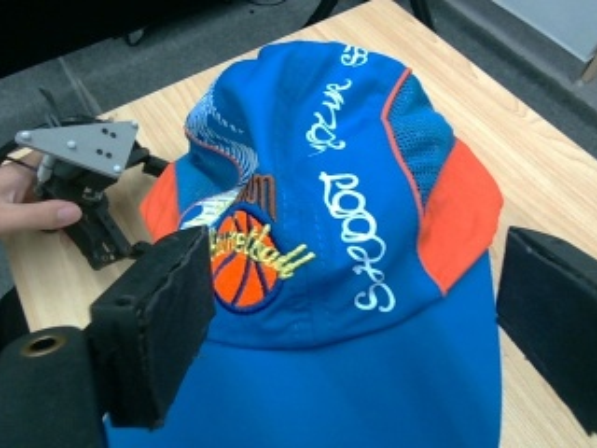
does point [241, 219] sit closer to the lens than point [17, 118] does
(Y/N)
Y
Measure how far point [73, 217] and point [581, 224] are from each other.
Roughly 48.6 cm
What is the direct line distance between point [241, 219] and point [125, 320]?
Roughly 6.7 cm
